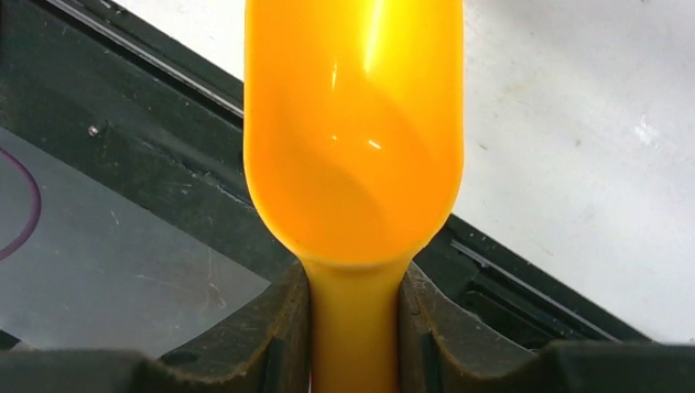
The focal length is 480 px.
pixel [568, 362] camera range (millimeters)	33
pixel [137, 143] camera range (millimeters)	392
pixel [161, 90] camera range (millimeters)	360
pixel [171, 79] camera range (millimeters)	355
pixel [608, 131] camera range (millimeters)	282
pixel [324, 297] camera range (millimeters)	118
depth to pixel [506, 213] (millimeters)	333
